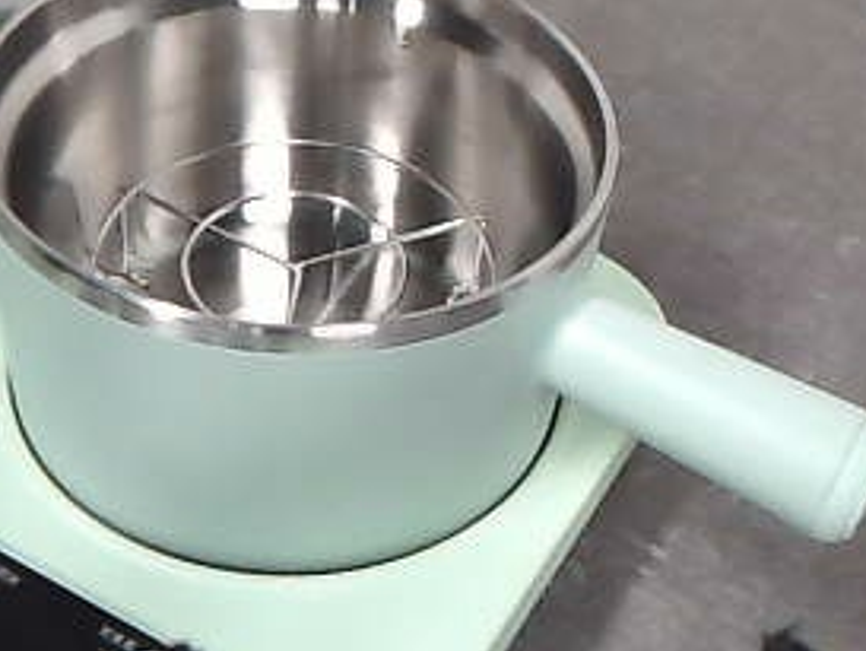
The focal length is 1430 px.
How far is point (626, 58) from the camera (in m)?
0.636
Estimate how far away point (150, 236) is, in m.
0.383
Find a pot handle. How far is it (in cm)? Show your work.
Location: (781, 442)
Edge pixels: (688, 464), (740, 359)
Apparent size = sqrt((740 - 688)^2 + (464 - 359)^2) = 117 px
Actual size: about 2.7 cm
Depth = focal length * actual size / apparent size = 1430 * 2.7 / 117 = 33.0 cm
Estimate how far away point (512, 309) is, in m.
0.318
